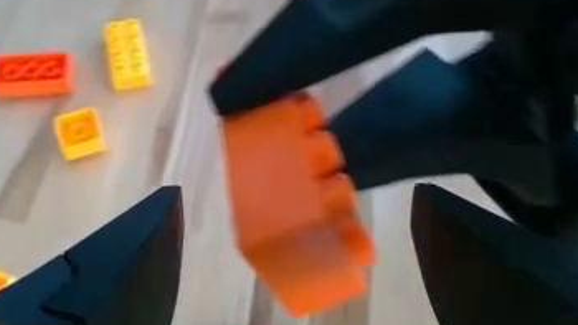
For the red-orange block seen at 32,75 versus the yellow-orange block seen at 80,132 in the camera frame, the vertical direction is up.
The correct sideways move for the gripper to avoid the red-orange block seen at 32,75 is to the right.
The yellow-orange block seen at 80,132 is out of line with the gripper, and to fix that it must be moved in the image to the right.
